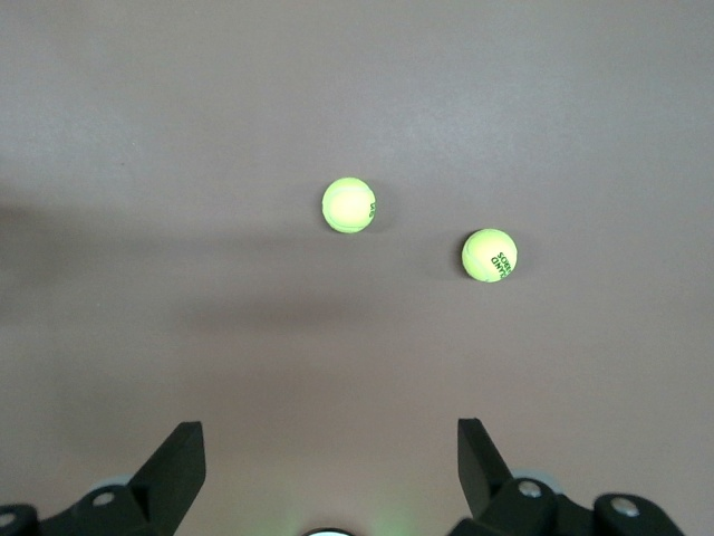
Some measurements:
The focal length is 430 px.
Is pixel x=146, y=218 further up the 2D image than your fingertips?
Yes.
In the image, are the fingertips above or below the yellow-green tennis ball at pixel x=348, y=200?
Below.
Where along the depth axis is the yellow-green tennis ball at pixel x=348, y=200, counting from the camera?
20.5 in.
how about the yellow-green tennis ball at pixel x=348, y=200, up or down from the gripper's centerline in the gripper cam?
Up.
